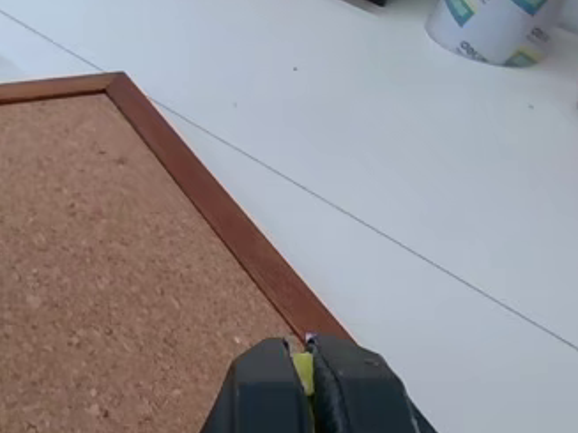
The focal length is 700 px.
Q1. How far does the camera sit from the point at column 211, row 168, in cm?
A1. ~35.0cm.

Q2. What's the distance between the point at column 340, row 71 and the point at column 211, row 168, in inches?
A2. ~6.4in.

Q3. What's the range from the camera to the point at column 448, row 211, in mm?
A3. ~361mm.

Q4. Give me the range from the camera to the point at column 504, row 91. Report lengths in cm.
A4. ~50.2cm.

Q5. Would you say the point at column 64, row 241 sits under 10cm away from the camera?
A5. Nope.

